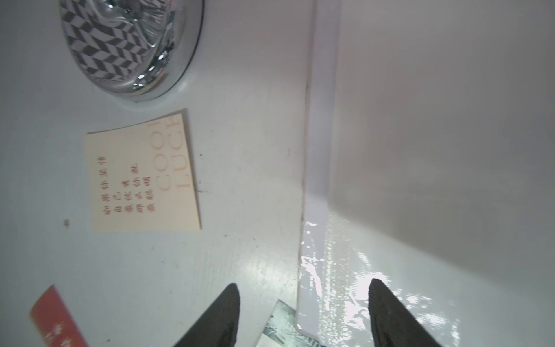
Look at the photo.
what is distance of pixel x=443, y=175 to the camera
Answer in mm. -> 126
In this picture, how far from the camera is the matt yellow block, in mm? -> matt yellow block not found
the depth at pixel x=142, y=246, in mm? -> 219
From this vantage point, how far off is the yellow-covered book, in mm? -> not visible
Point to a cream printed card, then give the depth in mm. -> x=141, y=180, 210 millimeters
